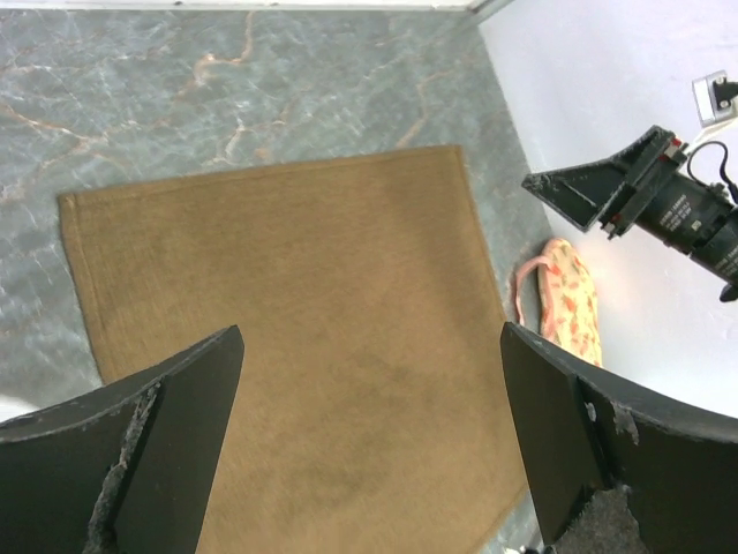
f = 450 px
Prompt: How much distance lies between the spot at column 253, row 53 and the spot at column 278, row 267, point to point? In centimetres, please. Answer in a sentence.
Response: The 3D distance between the spot at column 253, row 53 and the spot at column 278, row 267 comes to 20.7cm.

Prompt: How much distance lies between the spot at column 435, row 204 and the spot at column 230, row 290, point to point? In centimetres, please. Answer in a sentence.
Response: The 3D distance between the spot at column 435, row 204 and the spot at column 230, row 290 comes to 29.4cm.

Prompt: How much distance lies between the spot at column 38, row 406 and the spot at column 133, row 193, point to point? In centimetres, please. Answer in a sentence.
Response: The 3D distance between the spot at column 38, row 406 and the spot at column 133, row 193 comes to 15.9cm.

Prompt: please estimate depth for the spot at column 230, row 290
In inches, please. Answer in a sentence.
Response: Relative to the camera, the spot at column 230, row 290 sits at a depth of 14.9in.

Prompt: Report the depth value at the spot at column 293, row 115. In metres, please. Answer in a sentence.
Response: In this image, the depth of the spot at column 293, row 115 is roughly 0.448m.

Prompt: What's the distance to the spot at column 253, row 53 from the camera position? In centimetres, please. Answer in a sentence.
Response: Along the camera's viewing axis, the spot at column 253, row 53 is 42.9cm out.

